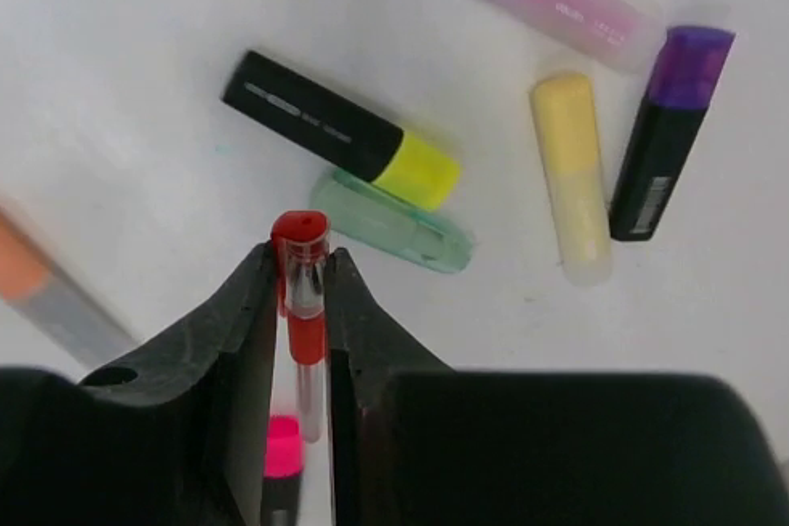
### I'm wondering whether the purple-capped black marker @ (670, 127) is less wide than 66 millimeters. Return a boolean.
true

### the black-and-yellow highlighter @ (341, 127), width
26 millimeters

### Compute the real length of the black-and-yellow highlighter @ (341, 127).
105 millimeters

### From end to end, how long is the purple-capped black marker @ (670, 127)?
105 millimeters

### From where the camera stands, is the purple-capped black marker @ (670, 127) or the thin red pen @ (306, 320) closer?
the thin red pen

